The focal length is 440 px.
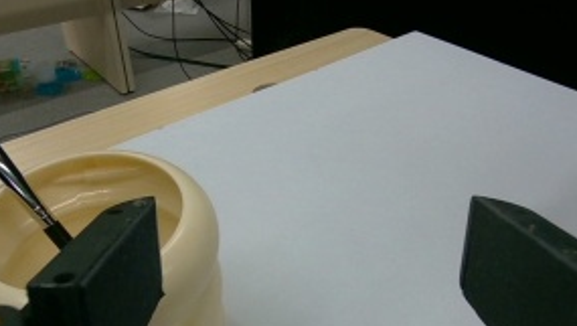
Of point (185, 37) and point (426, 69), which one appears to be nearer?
point (426, 69)

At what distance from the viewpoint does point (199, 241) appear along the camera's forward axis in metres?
0.17

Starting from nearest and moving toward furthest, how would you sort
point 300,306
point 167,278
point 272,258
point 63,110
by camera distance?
1. point 167,278
2. point 300,306
3. point 272,258
4. point 63,110

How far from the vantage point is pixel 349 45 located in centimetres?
62.7

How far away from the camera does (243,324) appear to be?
24.4 centimetres

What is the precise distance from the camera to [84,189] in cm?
21.3

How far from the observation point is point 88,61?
1.99 m

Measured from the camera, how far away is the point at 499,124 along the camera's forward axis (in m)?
0.44

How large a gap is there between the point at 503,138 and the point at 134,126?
14.10 inches

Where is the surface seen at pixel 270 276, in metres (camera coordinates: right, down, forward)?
(-0.012, 0.072, 0.274)

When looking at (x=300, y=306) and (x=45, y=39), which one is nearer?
(x=300, y=306)

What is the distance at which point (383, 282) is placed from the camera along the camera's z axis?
27.5cm

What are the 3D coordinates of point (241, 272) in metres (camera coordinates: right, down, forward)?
(-0.030, 0.070, 0.275)

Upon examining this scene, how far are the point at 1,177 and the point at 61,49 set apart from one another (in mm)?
2273

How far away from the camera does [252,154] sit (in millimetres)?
376

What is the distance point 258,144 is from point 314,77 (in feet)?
0.48

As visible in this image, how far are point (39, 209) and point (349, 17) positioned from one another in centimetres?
123.0

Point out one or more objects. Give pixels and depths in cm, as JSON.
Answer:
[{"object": "thin brush", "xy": [15, 181], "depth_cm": 17.6}]
